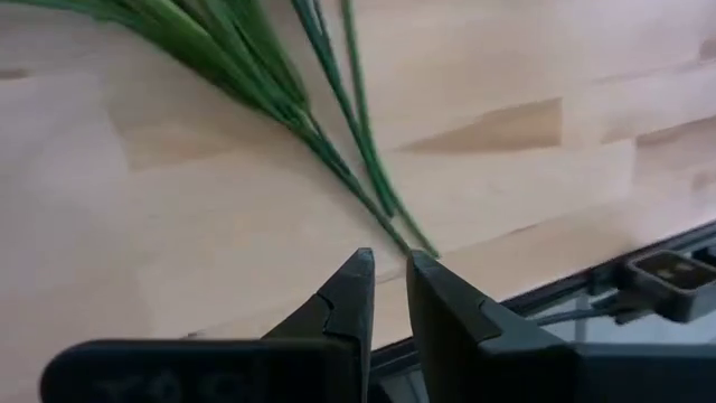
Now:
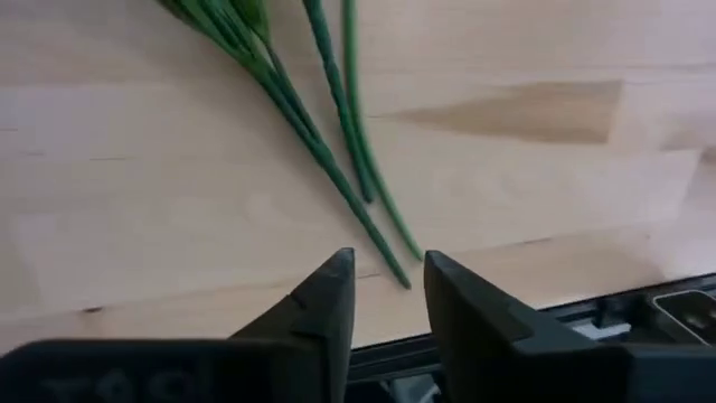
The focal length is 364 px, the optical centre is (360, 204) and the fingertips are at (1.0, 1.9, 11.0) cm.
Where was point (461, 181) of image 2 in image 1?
[458, 190]
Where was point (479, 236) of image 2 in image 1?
[479, 231]
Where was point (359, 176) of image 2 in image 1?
[381, 197]
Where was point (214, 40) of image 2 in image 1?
[273, 117]
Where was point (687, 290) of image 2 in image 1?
[657, 251]
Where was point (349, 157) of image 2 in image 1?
[372, 184]
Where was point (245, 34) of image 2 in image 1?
[295, 109]
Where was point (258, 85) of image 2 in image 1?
[303, 142]
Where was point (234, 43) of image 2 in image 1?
[288, 117]
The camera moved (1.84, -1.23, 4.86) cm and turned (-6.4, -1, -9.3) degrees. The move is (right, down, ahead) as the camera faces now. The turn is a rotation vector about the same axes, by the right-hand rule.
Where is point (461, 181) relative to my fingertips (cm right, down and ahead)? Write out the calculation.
In image 1: (458, 190)
Lens distortion: small
Without the rotation = (458, 190) rotated by (6.4, 1, 9.3) degrees = (470, 166)
Disparity in y = 166 − 181 = -15 px
Pixels from centre = 166 − 204 = -38 px
Depth = (focal length × move down − pixels from centre × move ahead) / disparity = (364 × (-1.23) − (-38) × 4.86) / (-15) = (-447.72 − (-184.68)) / (-15) = -263.04 / (-15) = 17.5 cm
Right of the camera = (x − centre x) × depth / focal length = (461 − 360) × 17.5 / 364 = 4.9 cm
Down from the camera = (y − centre y) × depth / focal length = (181 − 204) × 17.5 / 364 = -1.1 cm
From the fingertips = (right, down, depth) − fingertips = (4.9, -1.1, 17.5) − (1.0, 1.9, 11.0) = (3.9, -3.0, 6.5) cm
If I closed now, would that point be between the fingertips? no
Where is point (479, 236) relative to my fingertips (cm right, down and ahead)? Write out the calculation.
In image 1: (479, 231)
Lens distortion: small
Without the rotation = (479, 231) rotated by (6.4, 1, 9.3) degrees = (483, 210)
Disparity in y = 210 − 236 = -26 px
Pixels from centre = 210 − 204 = 6 px
Depth = (focal length × move down − pixels from centre × move ahead) / disparity = (364 × (-1.23) − 6 × 4.86) / (-26) = (-447.72 − 29.16) / (-26) = -476.88 / (-26) = 18.3 cm
Right of the camera = (x − centre x) × depth / focal length = (479 − 360) × 18.3 / 364 = 6.0 cm
Down from the camera = (y − centre y) × depth / focal length = (236 − 204) × 18.3 / 364 = 1.6 cm
From the fingertips = (right, down, depth) − fingertips = (6.0, 1.6, 18.3) − (1.0, 1.9, 11.0) = (5.0, -0.3, 7.3) cm
If I closed now, would that point be between the fingertips? no
